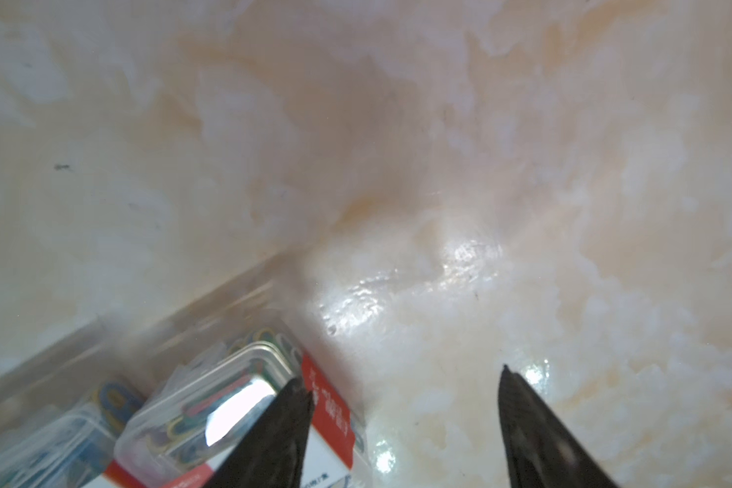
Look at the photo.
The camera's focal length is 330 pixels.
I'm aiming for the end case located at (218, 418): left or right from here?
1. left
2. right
1
